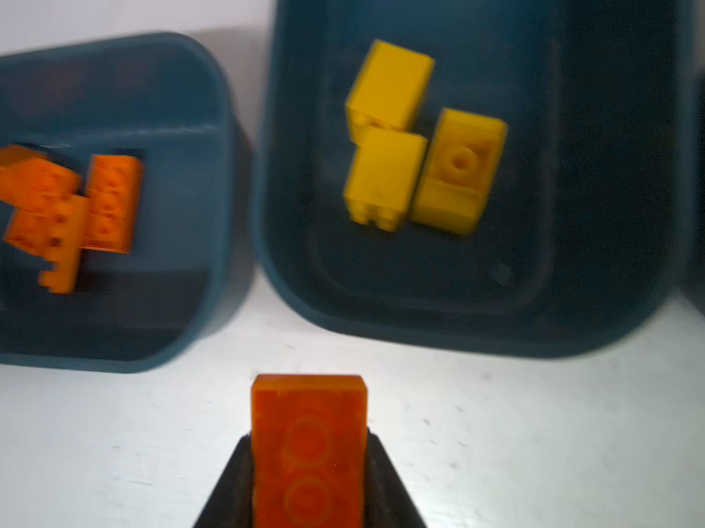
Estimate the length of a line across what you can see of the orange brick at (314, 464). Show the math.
Physical size ≈ 2.8 cm
Edges: (254, 464), (364, 464)
Apparent size = 364 - 254 = 110 px
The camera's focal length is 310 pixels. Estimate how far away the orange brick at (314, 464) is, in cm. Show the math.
Distance from the camera = focal length · physical size / apparent size = 310 · 2.8 / 110 = 7.9 cm
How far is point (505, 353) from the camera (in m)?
0.116
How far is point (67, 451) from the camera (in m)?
0.223
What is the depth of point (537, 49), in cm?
18.3
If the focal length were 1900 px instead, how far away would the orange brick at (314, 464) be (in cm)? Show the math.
Distance from the camera = focal length · physical size / apparent size = 1900 · 2.8 / 110 = 48.4 cm
